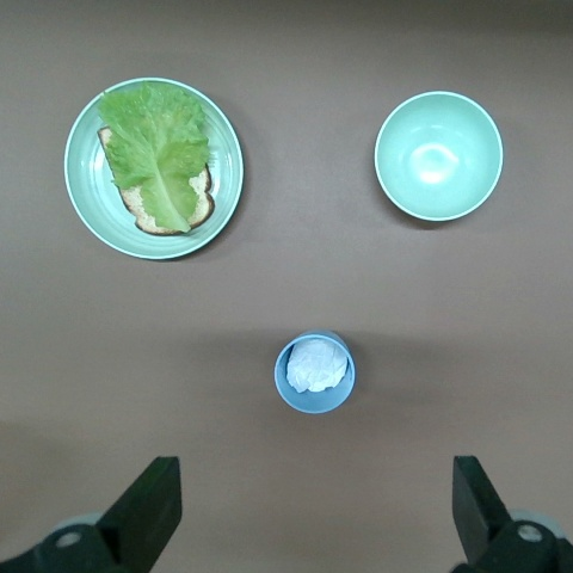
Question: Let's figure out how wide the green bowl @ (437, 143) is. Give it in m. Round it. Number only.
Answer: 0.14

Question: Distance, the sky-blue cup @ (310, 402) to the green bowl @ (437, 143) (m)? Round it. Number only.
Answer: 0.32

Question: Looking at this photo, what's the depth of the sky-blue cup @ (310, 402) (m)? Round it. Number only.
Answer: 0.49

